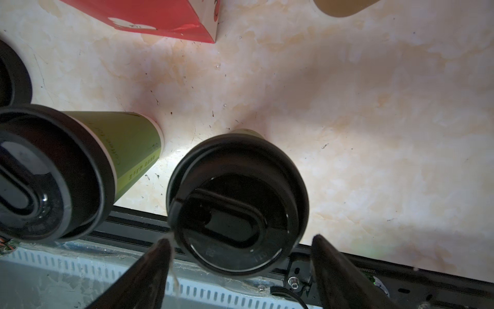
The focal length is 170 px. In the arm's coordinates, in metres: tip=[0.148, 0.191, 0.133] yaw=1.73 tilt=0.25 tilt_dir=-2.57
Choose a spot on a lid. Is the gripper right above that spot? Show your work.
Lid: at (232, 196)
Going straight down, the gripper lands at: (238, 241)
Offset right in the image ≈ -0.003 m
Offset up in the image ≈ 0.026 m
Image right, in the arm's axes = (cos(yaw), sin(yaw)) = (cos(1.73), sin(1.73)) = (-0.159, 0.987)
Image up, in the arm's axes = (-sin(yaw), cos(yaw)) = (-0.987, -0.159)
Move = offset right · image right + offset up · image up = -0.003 · (-0.159, 0.987) + 0.026 · (-0.987, -0.159) = (-0.025, -0.007) m
Goal = tip + move = (0.148, 0.191) + (-0.025, -0.007) = (0.123, 0.184) m
Length of the move = √((-0.025)² + (-0.007)²) = 0.026 m
Lined up (within 0.02 m)? 0.026 ≥ 0.02, so no
